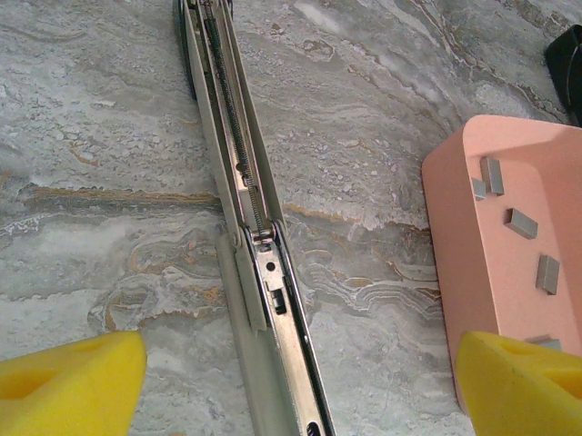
(1) Would you say the staples is less than 10 centimetres from the gripper's fingertips? True or false?
Solution: false
(2) From the wrist camera view, how far is the silver stapler from the fingertips in centimeters?
Solution: about 7.7 centimetres
